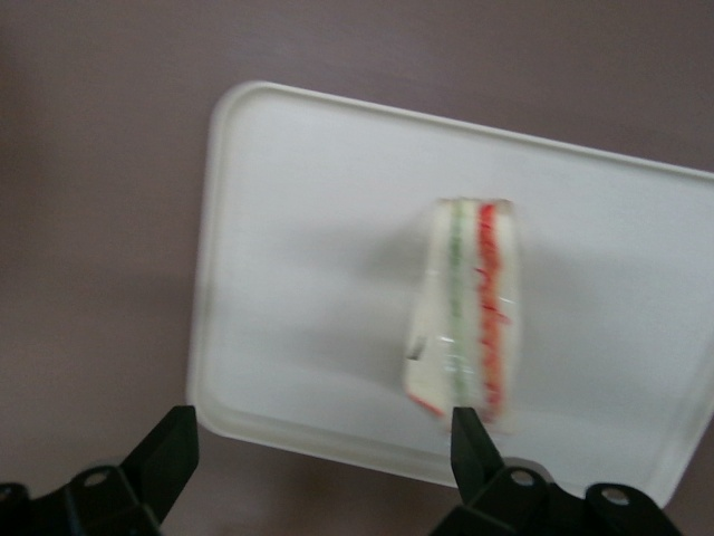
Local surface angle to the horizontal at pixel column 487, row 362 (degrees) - 5 degrees
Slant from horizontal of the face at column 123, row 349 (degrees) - 0 degrees
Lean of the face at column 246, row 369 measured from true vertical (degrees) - 90 degrees
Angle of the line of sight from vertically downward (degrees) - 16 degrees
